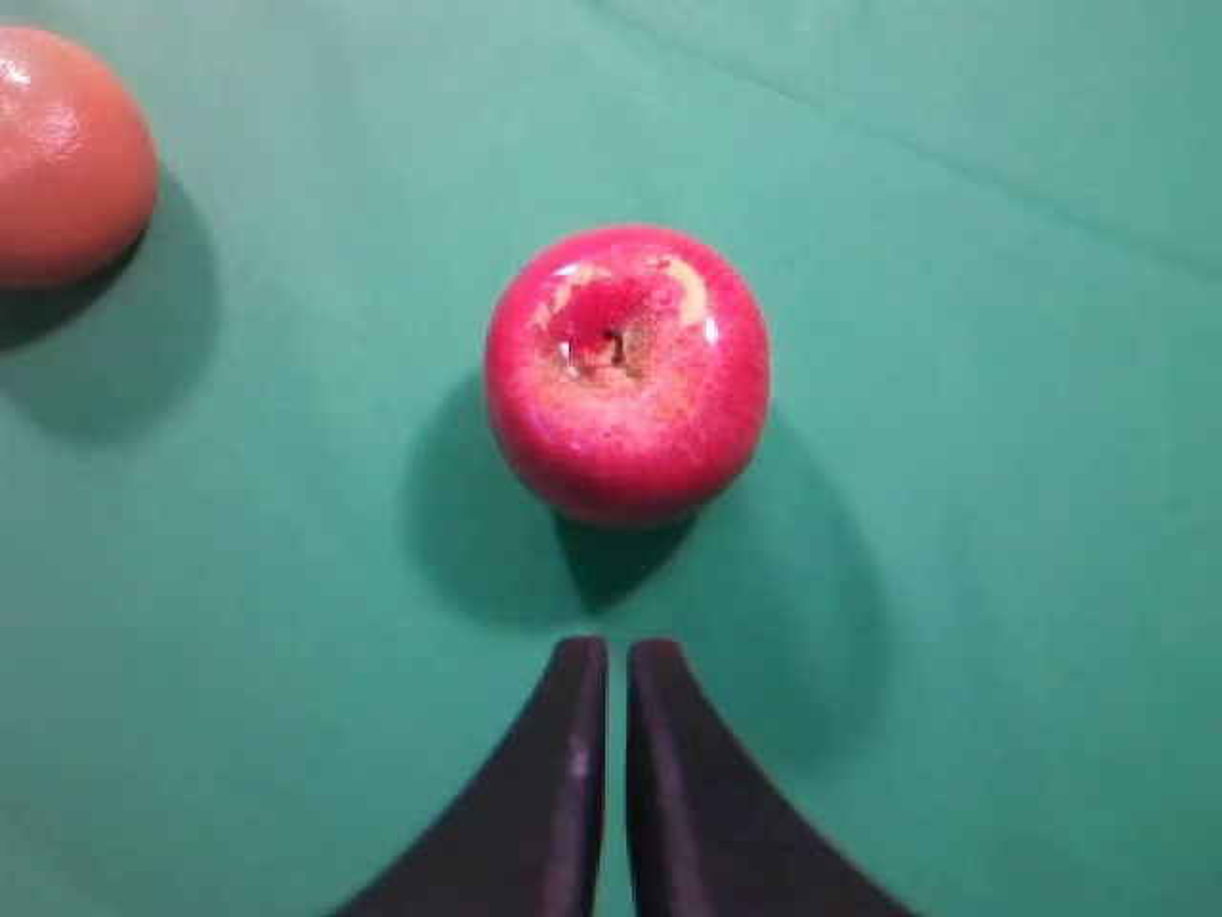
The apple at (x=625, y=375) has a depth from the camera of 9.0 in.
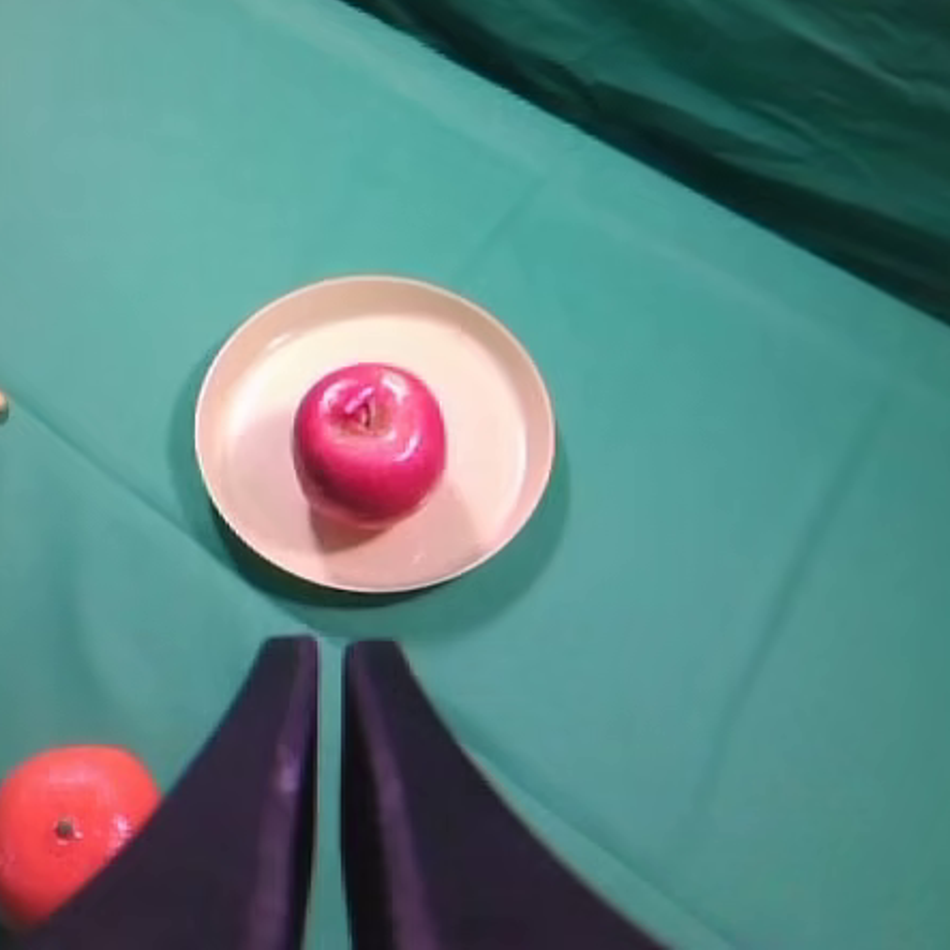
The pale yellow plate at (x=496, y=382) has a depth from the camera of 22.4 in.
